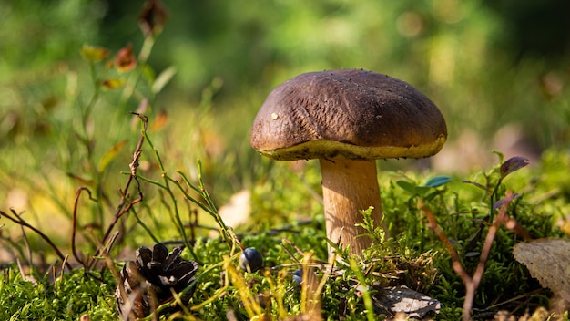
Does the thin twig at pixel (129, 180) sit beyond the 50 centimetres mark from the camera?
no
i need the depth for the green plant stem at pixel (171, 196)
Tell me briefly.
I'd estimate 29.8 centimetres.
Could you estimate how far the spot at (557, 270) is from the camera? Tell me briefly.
Roughly 29.0 centimetres from the viewpoint.
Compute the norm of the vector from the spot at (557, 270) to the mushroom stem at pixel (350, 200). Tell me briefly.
About 8.5 centimetres apart.
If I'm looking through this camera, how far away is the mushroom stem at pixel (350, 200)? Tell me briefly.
Roughly 31.2 centimetres from the viewpoint.
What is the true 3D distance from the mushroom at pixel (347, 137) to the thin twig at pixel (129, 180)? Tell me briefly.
approx 8.8 centimetres
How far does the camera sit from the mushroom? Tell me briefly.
Somewhere near 27.4 centimetres.
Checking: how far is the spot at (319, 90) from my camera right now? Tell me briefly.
I'd say 28.7 centimetres.
